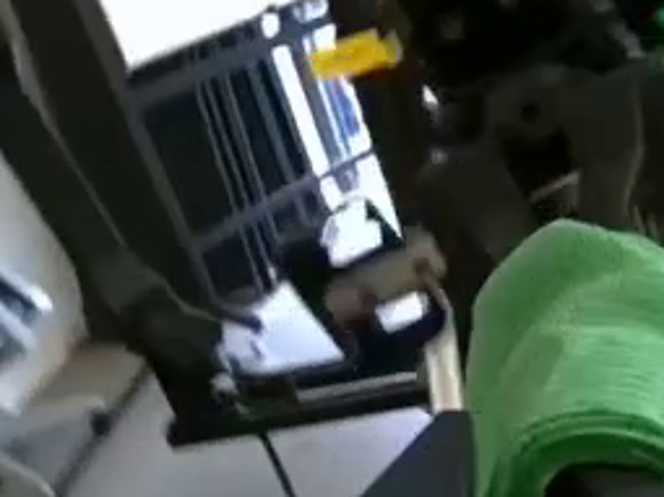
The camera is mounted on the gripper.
estimated 3D distance, point 279,399 to the roll near 610,404 ... 0.67 m
estimated 3D distance, point 253,84 to point 186,334 ... 2.25 m
estimated 3D distance, point 532,438 to point 222,180 ... 2.79 m
estimated 3D distance, point 233,266 to point 404,147 ... 2.38 m
far object point 186,334 vs the roll near 610,404 ... point 186,334
camera depth of point 222,180 ... 2.84 m
point 532,438 depth from viewpoint ... 0.09 m
